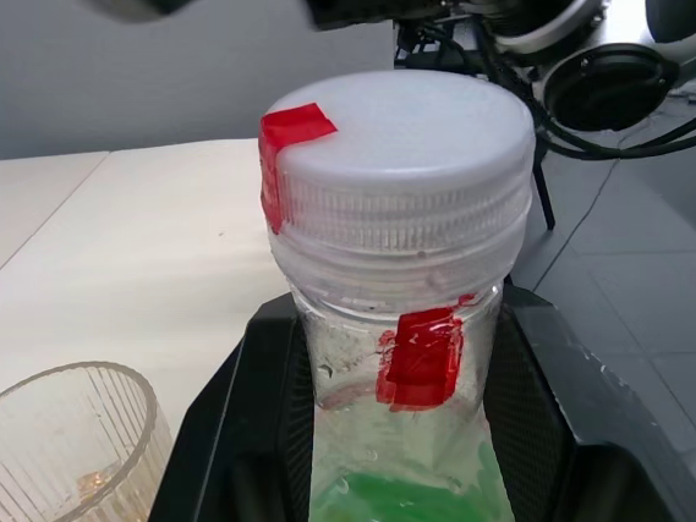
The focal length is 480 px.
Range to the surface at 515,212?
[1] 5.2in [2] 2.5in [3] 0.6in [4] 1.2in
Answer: 2
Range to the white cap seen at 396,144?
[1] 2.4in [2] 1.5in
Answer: 1
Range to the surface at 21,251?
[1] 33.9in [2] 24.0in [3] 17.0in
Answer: 3
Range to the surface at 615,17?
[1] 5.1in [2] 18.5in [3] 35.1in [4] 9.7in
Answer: 4
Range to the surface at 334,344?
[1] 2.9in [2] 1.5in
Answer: 1
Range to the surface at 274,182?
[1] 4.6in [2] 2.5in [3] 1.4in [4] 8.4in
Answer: 2
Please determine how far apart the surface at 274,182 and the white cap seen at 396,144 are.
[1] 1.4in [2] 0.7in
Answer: 2
